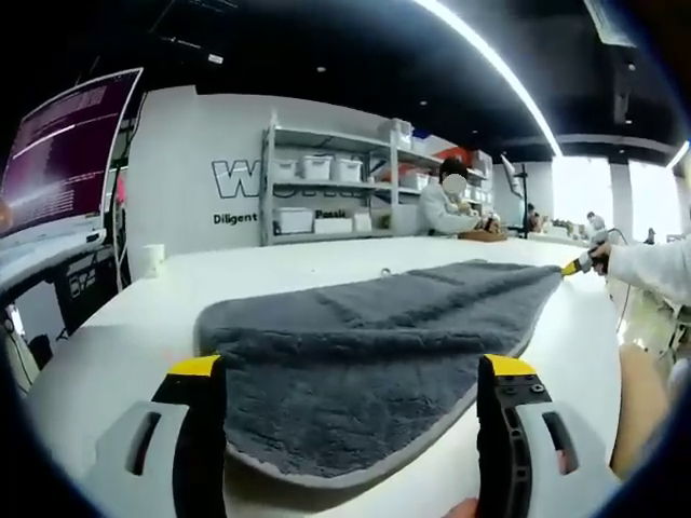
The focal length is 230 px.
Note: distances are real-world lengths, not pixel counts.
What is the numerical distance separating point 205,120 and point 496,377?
3.087 meters

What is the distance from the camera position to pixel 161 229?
6.157 ft

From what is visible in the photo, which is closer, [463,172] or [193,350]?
[193,350]

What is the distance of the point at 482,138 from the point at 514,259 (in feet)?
15.157

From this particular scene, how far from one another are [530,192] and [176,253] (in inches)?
286.60

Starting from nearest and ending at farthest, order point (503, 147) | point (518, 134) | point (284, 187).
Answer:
point (284, 187) < point (518, 134) < point (503, 147)

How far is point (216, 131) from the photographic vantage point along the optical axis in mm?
2058

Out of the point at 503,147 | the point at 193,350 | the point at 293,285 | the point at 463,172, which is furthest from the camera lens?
the point at 503,147

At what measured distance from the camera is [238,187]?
2.352 metres

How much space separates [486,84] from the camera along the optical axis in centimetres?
201.8

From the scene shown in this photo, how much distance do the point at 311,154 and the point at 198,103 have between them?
1706 mm

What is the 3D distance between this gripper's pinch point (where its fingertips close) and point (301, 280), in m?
0.362

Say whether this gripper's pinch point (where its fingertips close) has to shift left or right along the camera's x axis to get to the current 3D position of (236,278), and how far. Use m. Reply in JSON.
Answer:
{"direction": "left", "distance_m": 0.250}

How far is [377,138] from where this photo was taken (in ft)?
10.387

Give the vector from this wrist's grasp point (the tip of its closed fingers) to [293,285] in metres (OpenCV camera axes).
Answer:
(-0.107, 0.000, 0.308)

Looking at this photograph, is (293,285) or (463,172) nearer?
(293,285)

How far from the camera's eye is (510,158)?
178.94 inches

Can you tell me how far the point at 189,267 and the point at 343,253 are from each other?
53.7 centimetres

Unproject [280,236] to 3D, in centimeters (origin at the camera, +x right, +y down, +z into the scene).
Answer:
(-70.7, -22.6, 224.2)

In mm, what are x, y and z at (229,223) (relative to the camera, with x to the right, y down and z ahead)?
(-1395, -408, 2371)

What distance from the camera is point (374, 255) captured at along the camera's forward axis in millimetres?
774

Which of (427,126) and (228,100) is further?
(427,126)

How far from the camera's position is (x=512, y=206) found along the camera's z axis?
4616 mm

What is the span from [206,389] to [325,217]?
3.004 m

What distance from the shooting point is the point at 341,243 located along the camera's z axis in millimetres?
1101

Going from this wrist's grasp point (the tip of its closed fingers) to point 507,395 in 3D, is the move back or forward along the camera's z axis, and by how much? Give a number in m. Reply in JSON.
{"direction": "back", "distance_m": 0.060}

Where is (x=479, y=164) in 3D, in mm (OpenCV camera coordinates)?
(2996, -2178, 4331)
